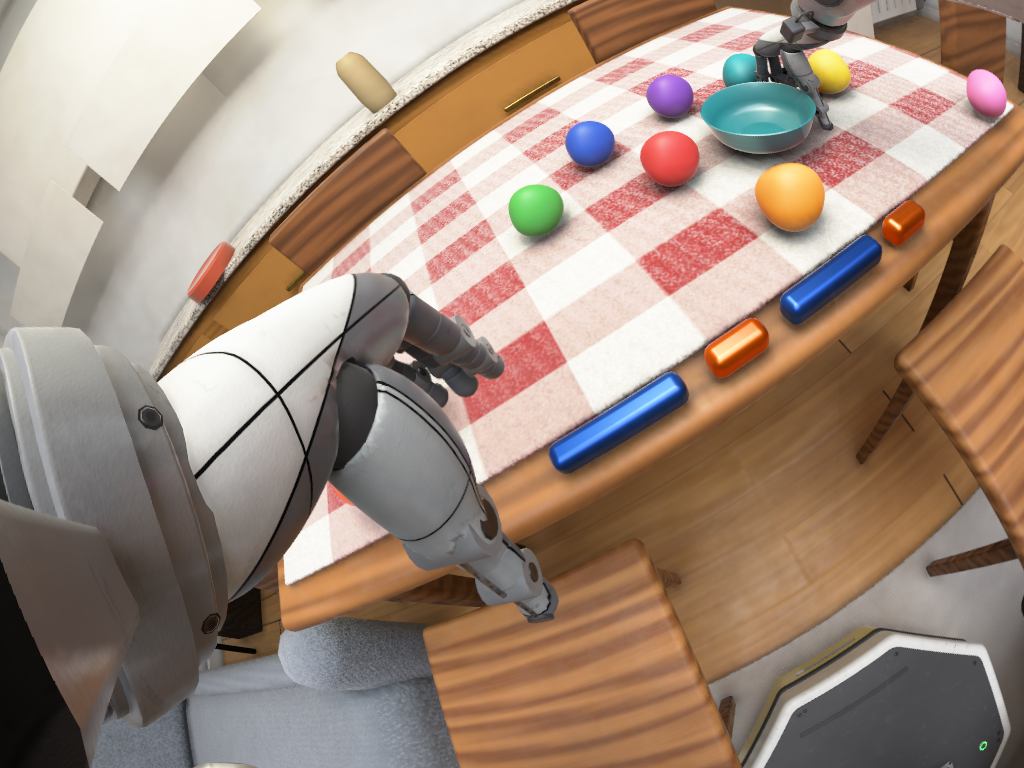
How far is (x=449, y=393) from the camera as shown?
46.7cm

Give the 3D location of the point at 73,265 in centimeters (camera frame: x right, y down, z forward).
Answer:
(-184.6, -49.9, 99.7)

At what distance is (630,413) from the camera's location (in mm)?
321

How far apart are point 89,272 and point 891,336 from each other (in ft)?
10.56

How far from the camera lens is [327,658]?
0.65 m

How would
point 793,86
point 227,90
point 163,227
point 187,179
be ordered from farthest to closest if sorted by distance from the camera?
point 163,227 → point 187,179 → point 227,90 → point 793,86

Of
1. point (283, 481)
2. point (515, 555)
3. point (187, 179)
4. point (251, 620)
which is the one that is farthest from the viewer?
point (251, 620)

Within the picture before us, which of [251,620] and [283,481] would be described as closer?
[283,481]

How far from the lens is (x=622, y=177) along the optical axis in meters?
0.49

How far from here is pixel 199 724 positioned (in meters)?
0.95

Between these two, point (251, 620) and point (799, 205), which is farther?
point (251, 620)

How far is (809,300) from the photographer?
0.911ft

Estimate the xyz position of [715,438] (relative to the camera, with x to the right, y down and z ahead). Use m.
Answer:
(0.531, 0.142, 0.993)

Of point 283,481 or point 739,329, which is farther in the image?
point 739,329

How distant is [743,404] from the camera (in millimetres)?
312

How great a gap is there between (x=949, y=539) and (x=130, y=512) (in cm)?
119.8

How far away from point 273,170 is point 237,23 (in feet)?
2.29

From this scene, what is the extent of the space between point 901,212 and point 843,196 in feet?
0.24

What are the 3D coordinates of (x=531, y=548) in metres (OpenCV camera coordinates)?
(0.055, 0.466, 1.118)

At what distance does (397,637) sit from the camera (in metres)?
0.83

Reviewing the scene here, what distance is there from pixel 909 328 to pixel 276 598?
264.4cm

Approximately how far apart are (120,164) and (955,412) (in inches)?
88.75

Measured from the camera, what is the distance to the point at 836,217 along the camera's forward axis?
0.31 metres
